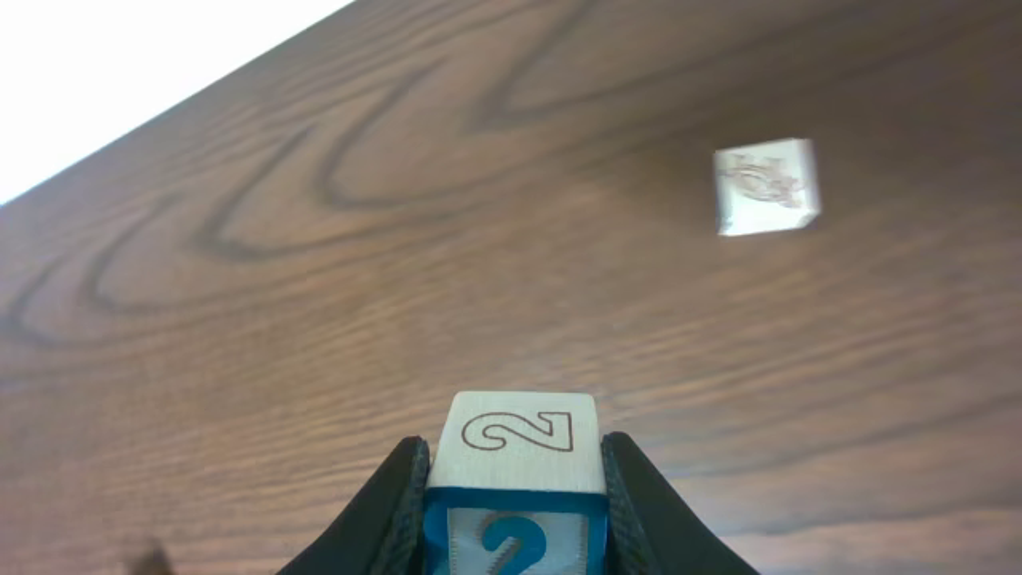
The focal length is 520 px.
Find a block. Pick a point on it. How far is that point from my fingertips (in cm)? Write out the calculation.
Where the fingertips would meet: at (505, 475), depth ≈ 9.5 cm
Block: at (516, 487), depth ≈ 7.7 cm
Ahead = object depth - fingertip depth = 7.7 - 9.5 = -1.8 cm
Right of the fingertips ≈ 0.2 cm
Down from the fingertips ≈ -0.5 cm
Distance = sqrt(ahead^2 + right^2 + down^2) = sqrt((-1.8)^2 + 0.2^2 + (-0.5)^2) = 1.9 cm
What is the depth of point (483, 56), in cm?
27.6
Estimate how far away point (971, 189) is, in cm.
20.1
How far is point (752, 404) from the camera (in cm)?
21.9
